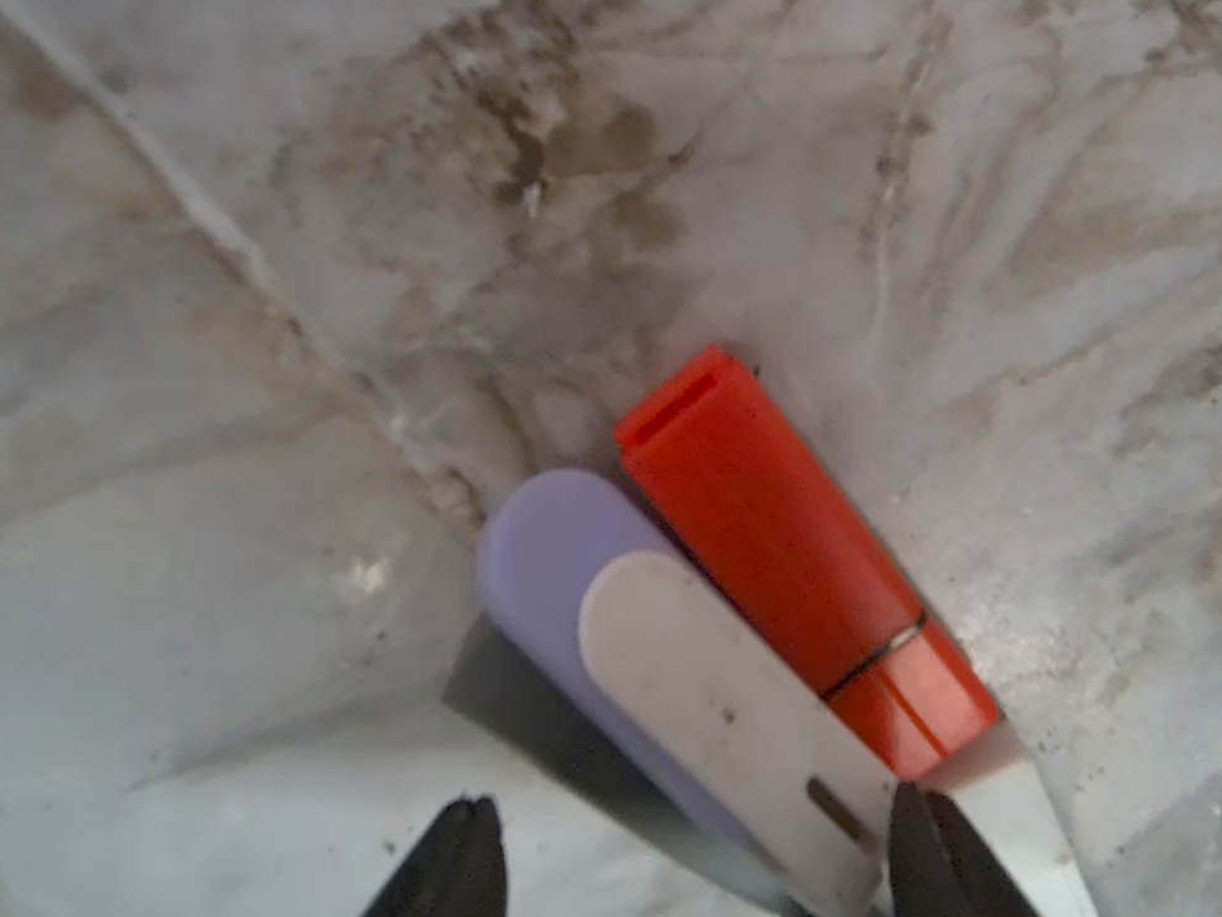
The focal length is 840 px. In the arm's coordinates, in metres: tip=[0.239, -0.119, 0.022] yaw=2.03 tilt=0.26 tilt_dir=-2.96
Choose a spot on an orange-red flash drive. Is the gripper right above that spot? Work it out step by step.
Orange-red flash drive: pixel (720, 463)
Where the gripper would land: (705, 831)
Error right in the picture: about 0.003 m
Error up in the picture: about 0.039 m
Picture right, in the arm's axes = (cos(yaw), sin(yaw)) = (cos(2.03), sin(2.03)) = (-0.443, 0.896)
Picture up, in the arm's axes = (-sin(yaw), cos(yaw)) = (-0.896, -0.443)
Move = error right * picture right + error up * picture up = 0.003 * (-0.443, 0.896) + 0.039 * (-0.896, -0.443) = (-0.036, -0.015) m
New position = tip + move = (0.239, -0.119) + (-0.036, -0.015) = (0.203, -0.134) m
Length of the move = sqrt((-0.036)^2 + (-0.015)^2) = 0.039 m
Lined up (within 0.02 m)? 0.039 >= 0.02, so no
